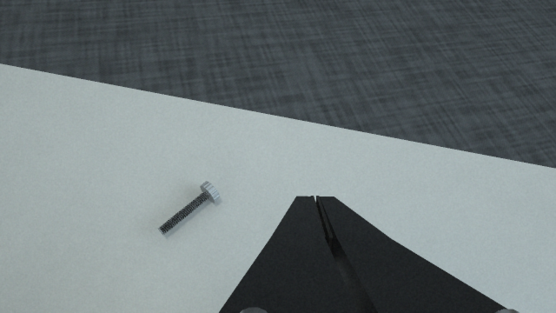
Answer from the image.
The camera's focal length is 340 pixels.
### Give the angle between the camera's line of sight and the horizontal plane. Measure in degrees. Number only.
57

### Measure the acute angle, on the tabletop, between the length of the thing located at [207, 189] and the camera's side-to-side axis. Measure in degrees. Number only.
47

